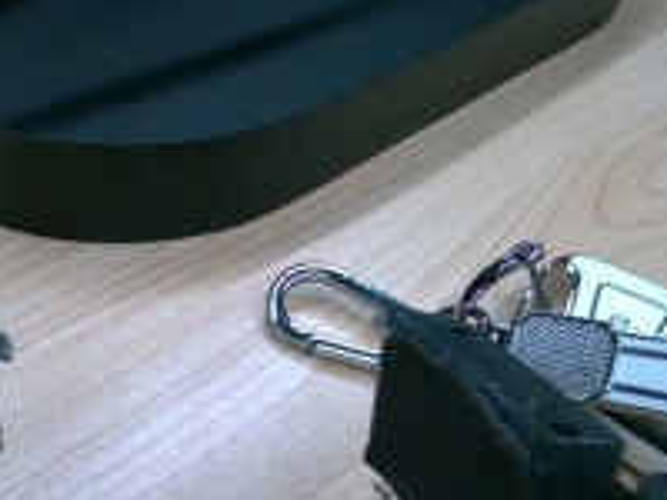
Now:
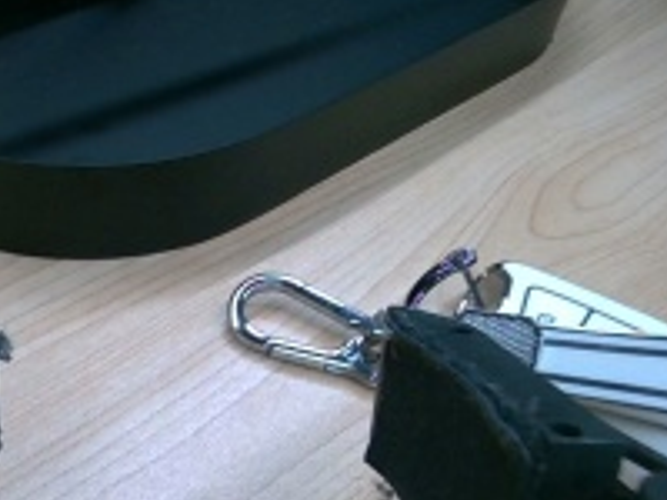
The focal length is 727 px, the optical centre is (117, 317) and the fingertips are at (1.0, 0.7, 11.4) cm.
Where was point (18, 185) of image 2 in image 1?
[39, 162]
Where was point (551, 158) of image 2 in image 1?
[619, 136]
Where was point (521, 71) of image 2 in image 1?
[586, 39]
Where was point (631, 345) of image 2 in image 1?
out of view
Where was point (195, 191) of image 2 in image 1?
[230, 171]
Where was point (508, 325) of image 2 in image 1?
[579, 329]
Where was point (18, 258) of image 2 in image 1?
[42, 241]
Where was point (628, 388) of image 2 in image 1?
out of view
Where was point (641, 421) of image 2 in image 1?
out of view
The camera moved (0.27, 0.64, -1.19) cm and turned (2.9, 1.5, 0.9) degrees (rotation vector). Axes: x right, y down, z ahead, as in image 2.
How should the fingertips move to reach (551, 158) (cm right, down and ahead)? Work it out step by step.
Same point in image 1: (619, 136)
Lens distortion: small
Without the rotation = (619, 136) rotated by (-2.9, -1.5, -0.9) degrees = (583, 170)
Disparity in x = 583 - 551 = 32 px
Pixels from centre = 583 - 117 = 466 px
Depth = (focal length * move right - pixels from centre * move ahead) / disparity = (727 * 0.27 - 466 * (-1.19)) / 32 = (196.29 - (-554.54)) / 32 = 750.83 / 32 = 23.5 cm
Right of the camera ≈ 14.2 cm
Down from the camera ≈ -5.2 cm
From the fingertips = (right, down, depth) - fingertips = (14.2, -5.2, 23.5) - (1.0, 0.7, 11.4) = (13.2, -5.9, 12.1) cm
Between the fingers? no
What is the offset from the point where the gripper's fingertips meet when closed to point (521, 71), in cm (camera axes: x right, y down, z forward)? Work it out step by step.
Same point in image 1: (586, 39)
Lens distortion: small
Without the rotation = (586, 39) rotated by (-2.9, -1.5, -0.9) degrees = (548, 78)
Disparity in x = 548 - 521 = 27 px
Pixels from centre = 548 - 117 = 431 px
Depth = (focal length * move right - pixels from centre * move ahead) / disparity = (727 * 0.27 - 431 * (-1.19)) / 27 = (196.29 - (-512.89)) / 27 = 709.18 / 27 = 26.3 cm
Right of the camera ≈ 14.8 cm
Down from the camera ≈ -9.0 cm
From the fingertips = (right, down, depth) - fingertips = (14.8, -9.0, 26.3) - (1.0, 0.7, 11.4) = (13.8, -9.7, 14.9) cm
Between the fingers? no
